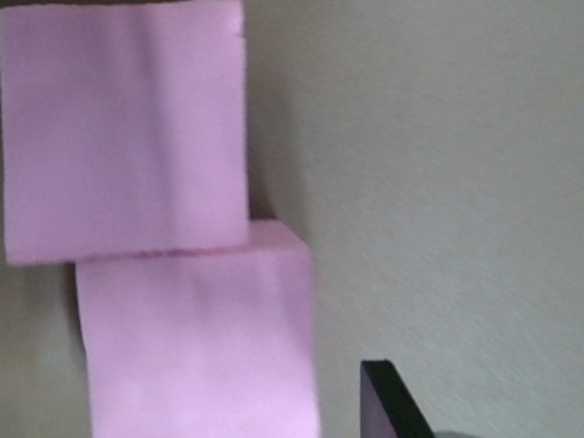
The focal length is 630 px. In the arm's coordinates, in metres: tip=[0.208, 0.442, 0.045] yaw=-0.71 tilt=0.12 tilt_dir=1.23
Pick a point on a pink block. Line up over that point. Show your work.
Pink block: pixel (121, 95)
Going straight down, the gripper lands at: (178, 372)
Offset right in the picture ≈ -0.012 m
Offset up in the picture ≈ 0.072 m
Picture right, in the arm's axes = (cos(yaw), sin(yaw)) = (cos(-0.71), sin(-0.71)) = (0.758, -0.652)
Picture up, in the arm's axes = (-sin(yaw), cos(yaw)) = (0.652, 0.758)
Move = offset right × picture right + offset up × picture up = -0.012 × (0.758, -0.652) + 0.072 × (0.652, 0.758) = (0.038, 0.062) m
Goal = tip + move = (0.208, 0.442) + (0.038, 0.062) = (0.246, 0.504) m
Length of the move = √(0.038² + 0.062²) = 0.073 m
Lined up to begin with (within 0.02 m)? 0.073 ≥ 0.02, so no
